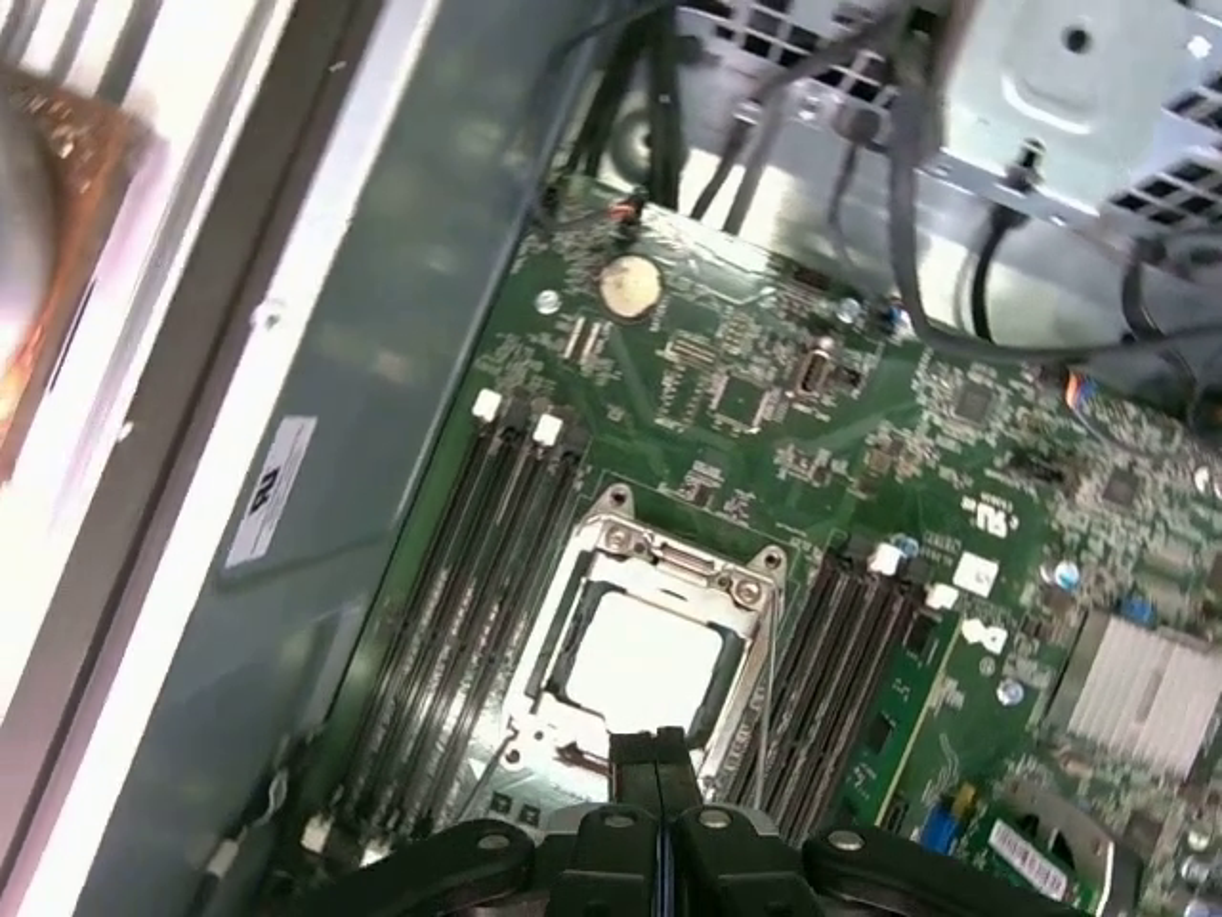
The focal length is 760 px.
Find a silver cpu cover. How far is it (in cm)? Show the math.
Location: (652, 635)
Edges: (544, 600), (755, 685)
Size in the image = sqrt((755 - 544)^2 + (685 - 600)^2) = 227 px
Real size: about 7.6 cm
Depth = focal length * real size / size in the image = 760 * 7.6 / 227 = 25.4 cm
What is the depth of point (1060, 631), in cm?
25.6
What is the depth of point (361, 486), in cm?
19.9
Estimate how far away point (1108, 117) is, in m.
0.173
